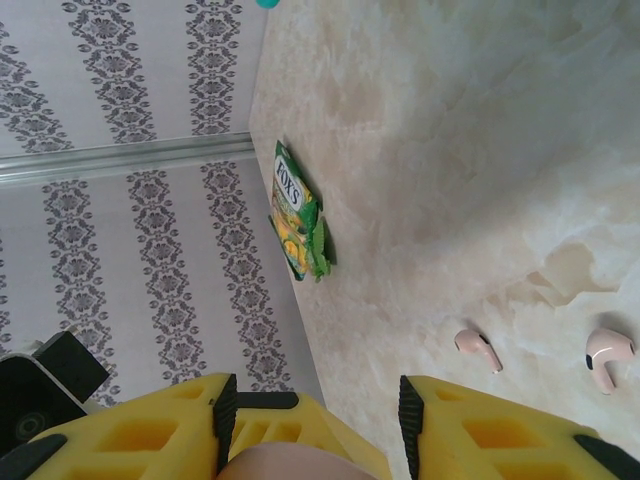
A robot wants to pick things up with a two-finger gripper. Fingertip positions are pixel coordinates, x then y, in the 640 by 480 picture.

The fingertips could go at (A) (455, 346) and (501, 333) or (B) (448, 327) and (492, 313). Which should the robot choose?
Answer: A

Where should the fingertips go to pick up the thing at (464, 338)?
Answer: [[471, 354], [487, 333]]

